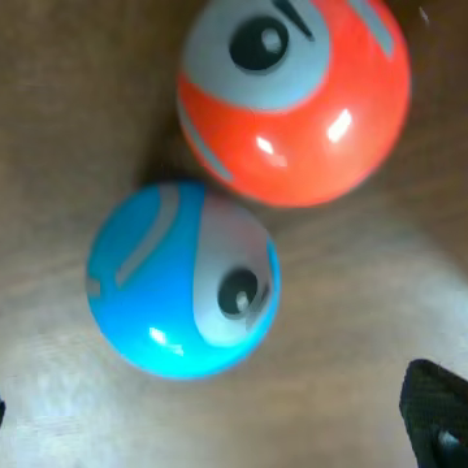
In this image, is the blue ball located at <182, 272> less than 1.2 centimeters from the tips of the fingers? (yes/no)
No
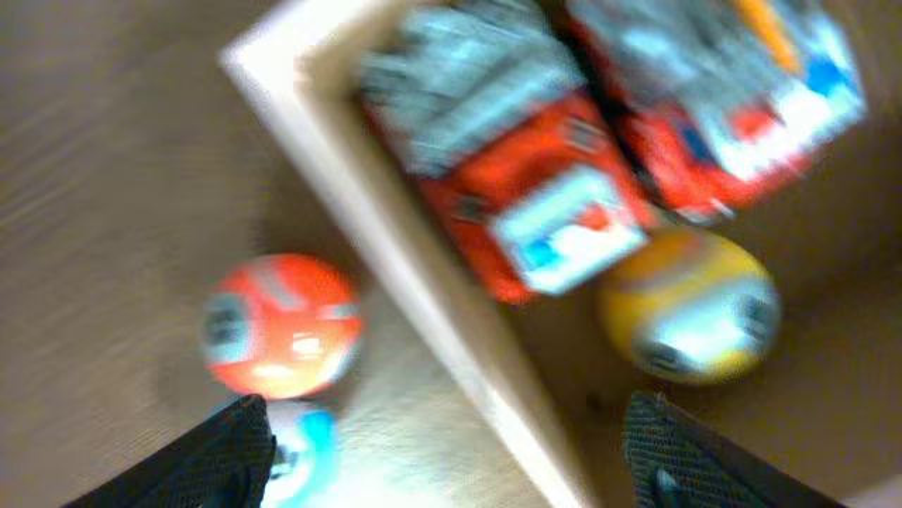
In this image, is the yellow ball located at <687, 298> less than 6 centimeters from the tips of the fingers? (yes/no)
No
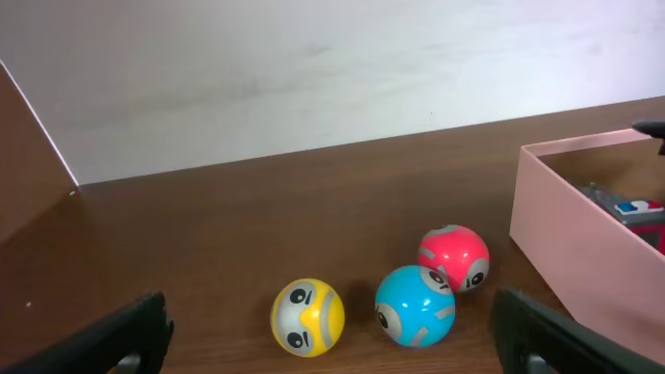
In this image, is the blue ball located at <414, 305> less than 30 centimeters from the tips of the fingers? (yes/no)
Yes
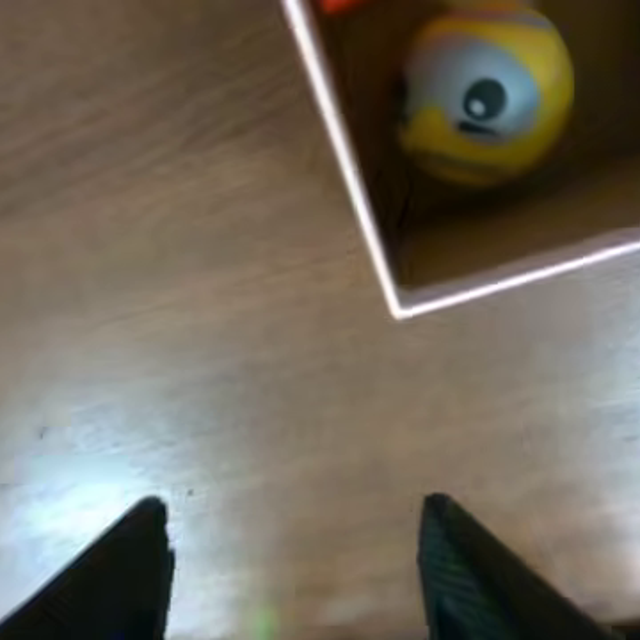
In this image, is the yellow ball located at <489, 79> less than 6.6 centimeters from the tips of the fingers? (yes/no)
No
